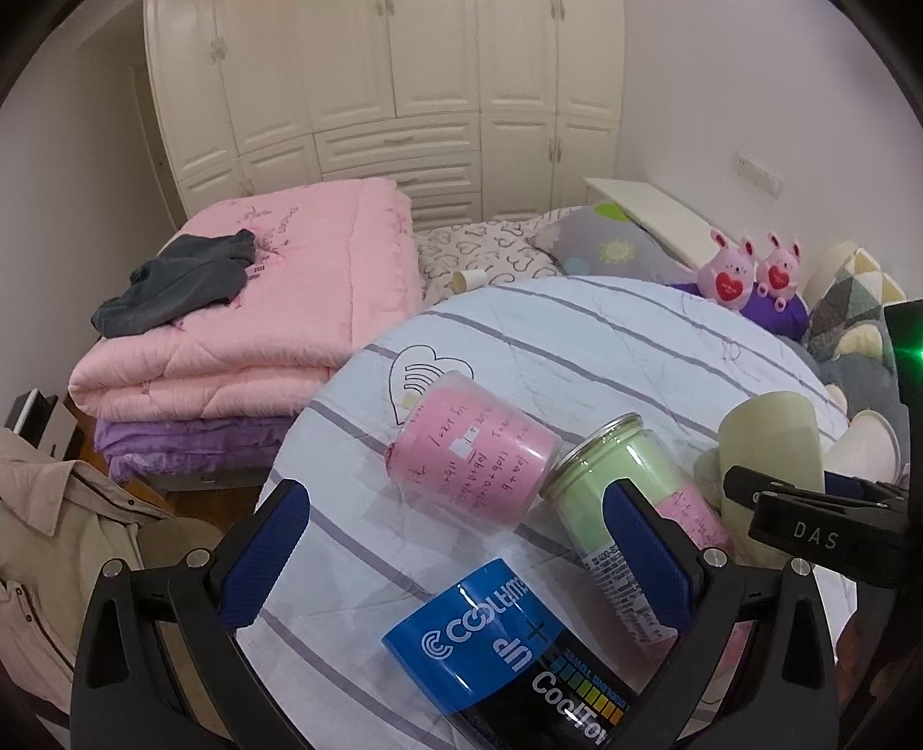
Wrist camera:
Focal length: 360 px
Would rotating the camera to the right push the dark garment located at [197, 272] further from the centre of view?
yes
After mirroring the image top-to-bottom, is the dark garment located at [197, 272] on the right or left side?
left
